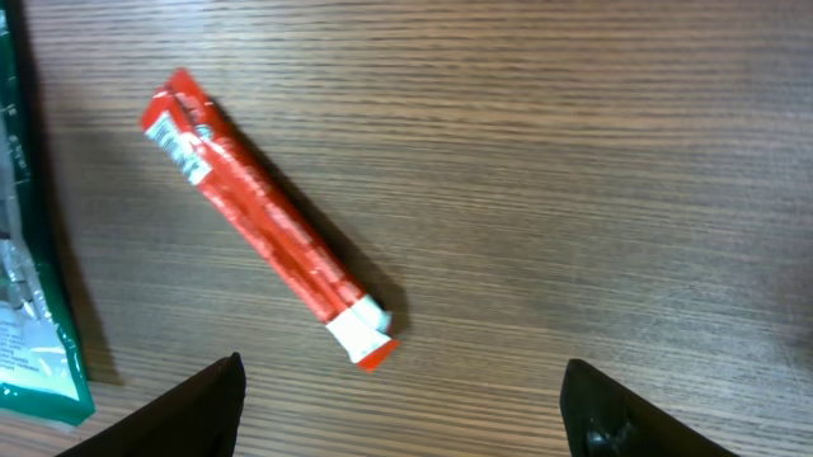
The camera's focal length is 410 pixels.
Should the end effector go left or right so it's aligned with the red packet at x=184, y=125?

left

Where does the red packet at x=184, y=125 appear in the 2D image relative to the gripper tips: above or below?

above

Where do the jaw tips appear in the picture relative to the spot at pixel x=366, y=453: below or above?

above

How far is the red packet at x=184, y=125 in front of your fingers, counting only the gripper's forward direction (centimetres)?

approx. 10.0 cm

